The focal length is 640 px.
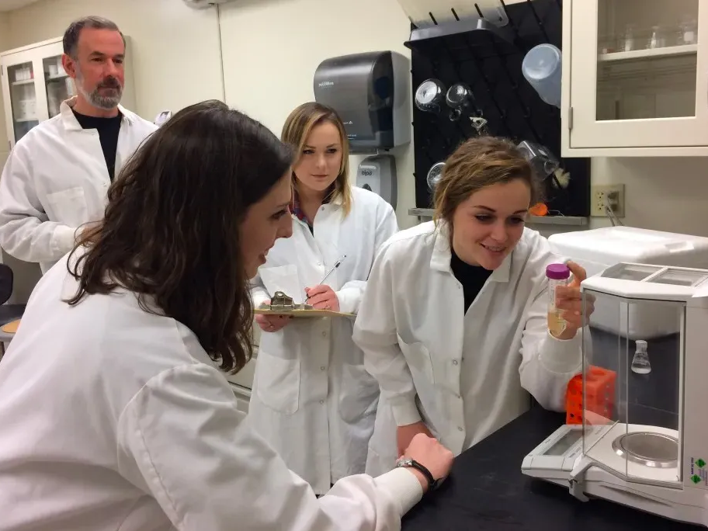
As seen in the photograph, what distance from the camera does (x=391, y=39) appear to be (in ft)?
8.32

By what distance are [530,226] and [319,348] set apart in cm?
93

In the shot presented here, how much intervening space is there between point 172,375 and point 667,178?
1.73 meters

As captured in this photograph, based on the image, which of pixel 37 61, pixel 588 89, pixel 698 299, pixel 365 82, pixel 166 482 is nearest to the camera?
pixel 166 482

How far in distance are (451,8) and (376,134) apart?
51 centimetres

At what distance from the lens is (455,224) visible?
1392mm

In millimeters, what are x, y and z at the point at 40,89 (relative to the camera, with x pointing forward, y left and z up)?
(4053, 1959, 1100)

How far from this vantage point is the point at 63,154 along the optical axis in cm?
226

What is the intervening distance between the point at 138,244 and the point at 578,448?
0.75 metres

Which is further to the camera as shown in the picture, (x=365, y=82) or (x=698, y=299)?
(x=365, y=82)

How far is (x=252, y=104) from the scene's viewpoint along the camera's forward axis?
124 inches

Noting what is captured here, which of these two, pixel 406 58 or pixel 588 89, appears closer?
pixel 588 89

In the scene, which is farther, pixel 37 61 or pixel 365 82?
pixel 37 61

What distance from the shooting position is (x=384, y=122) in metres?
2.40

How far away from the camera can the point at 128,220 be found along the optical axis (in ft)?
2.73

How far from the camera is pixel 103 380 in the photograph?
2.32 feet

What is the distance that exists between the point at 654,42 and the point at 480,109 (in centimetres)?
66

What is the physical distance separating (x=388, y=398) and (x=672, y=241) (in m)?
0.87

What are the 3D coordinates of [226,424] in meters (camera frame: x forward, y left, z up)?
(0.74, 0.15, -0.18)

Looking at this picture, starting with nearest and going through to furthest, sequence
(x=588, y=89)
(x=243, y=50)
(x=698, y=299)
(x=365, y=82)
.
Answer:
(x=698, y=299) < (x=588, y=89) < (x=365, y=82) < (x=243, y=50)

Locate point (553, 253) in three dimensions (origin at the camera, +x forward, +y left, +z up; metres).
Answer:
(1.41, -0.44, 0.03)

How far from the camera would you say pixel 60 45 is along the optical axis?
3.77m

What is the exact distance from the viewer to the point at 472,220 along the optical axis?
133cm
